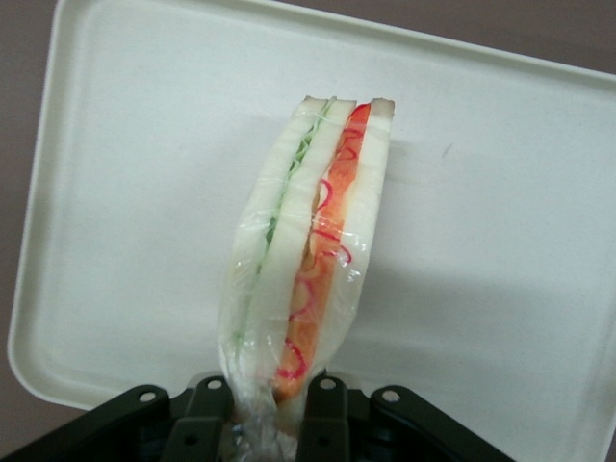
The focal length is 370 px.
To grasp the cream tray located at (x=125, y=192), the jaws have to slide left.
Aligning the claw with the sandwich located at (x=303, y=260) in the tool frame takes 1 centimeter right and 5 centimeters up.
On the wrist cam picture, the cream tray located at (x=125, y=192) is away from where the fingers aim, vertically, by 7 centimeters up.
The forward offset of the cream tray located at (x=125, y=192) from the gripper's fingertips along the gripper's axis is 8 centimeters.
